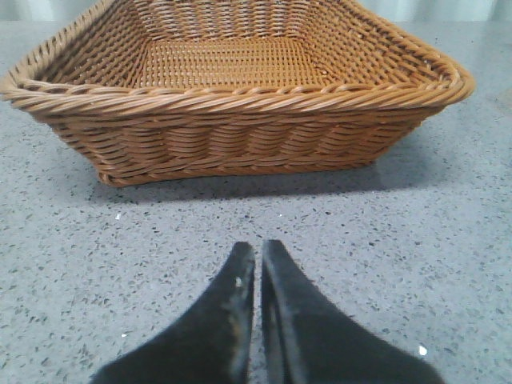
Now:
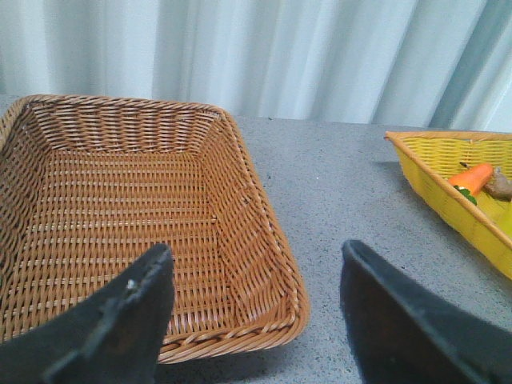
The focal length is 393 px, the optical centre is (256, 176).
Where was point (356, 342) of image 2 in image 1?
on the gripper
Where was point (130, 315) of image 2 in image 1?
on the gripper
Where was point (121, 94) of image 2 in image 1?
hidden
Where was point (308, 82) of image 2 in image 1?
out of view
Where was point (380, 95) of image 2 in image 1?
out of view
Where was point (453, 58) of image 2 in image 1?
out of view
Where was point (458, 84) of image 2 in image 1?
out of view
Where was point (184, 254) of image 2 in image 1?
hidden
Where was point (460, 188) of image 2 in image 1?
out of view
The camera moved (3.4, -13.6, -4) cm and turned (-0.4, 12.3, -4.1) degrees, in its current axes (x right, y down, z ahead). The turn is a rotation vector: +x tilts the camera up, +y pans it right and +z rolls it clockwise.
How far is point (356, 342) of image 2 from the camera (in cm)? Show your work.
Same point in image 1: it moves with the camera, so can't triangulate
Estimated depth ≈ 10.1 cm
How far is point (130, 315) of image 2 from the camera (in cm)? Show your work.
Same point in image 1: it moves with the camera, so can't triangulate
Estimated depth ≈ 7.8 cm
